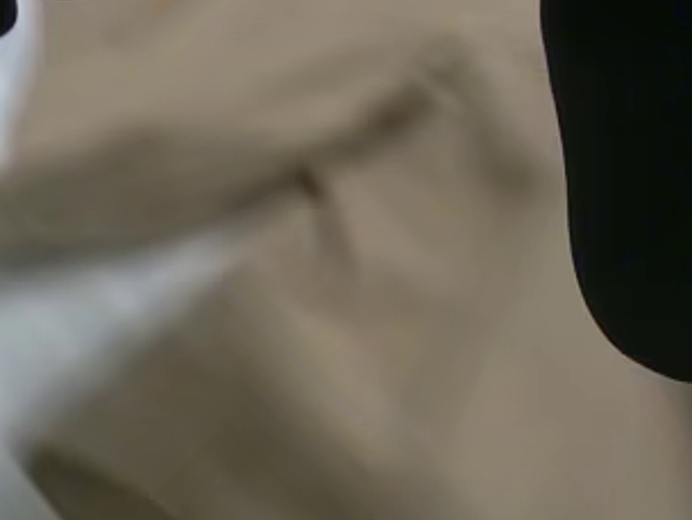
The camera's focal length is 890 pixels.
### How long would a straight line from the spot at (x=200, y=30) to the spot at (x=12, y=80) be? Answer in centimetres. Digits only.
9.6

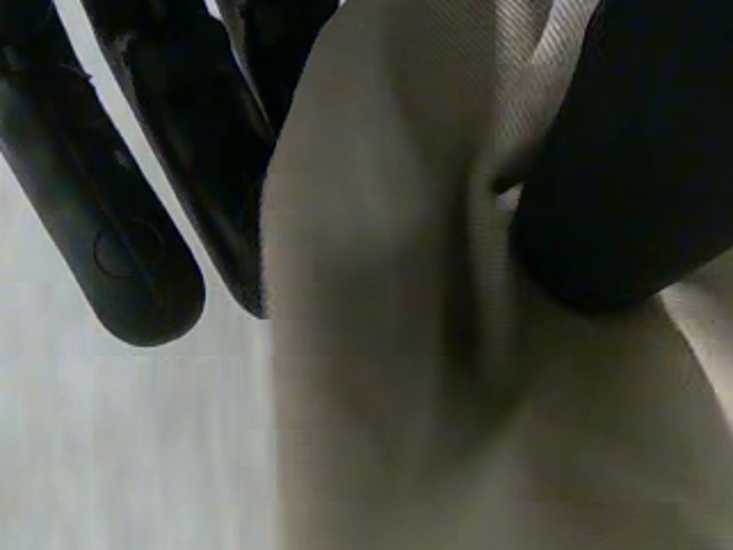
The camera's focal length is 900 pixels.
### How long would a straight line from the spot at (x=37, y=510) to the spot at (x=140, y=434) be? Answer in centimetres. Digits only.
8.6

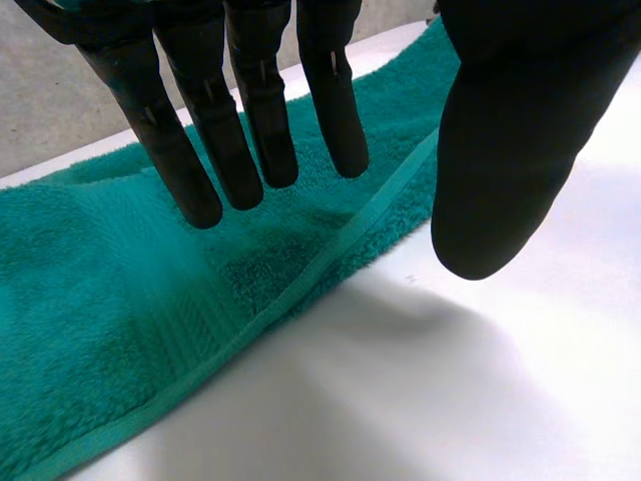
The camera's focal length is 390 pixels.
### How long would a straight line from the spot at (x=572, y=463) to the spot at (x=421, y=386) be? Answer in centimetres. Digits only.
6.6

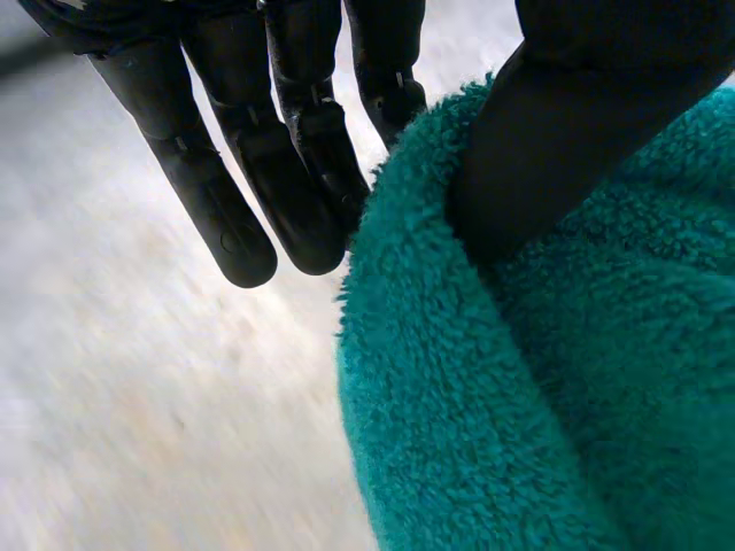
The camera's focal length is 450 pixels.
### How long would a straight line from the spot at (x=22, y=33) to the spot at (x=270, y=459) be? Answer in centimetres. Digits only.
135.0

